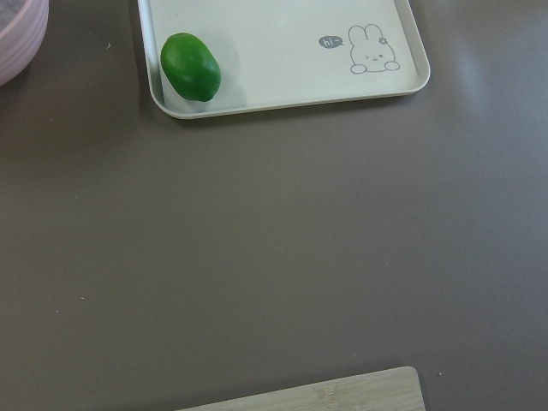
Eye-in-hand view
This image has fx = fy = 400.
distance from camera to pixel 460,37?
484 millimetres.
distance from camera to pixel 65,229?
358 millimetres.
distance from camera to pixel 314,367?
360 millimetres.
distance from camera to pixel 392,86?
449 millimetres.
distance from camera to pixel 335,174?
412 millimetres.
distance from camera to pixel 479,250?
415 millimetres.
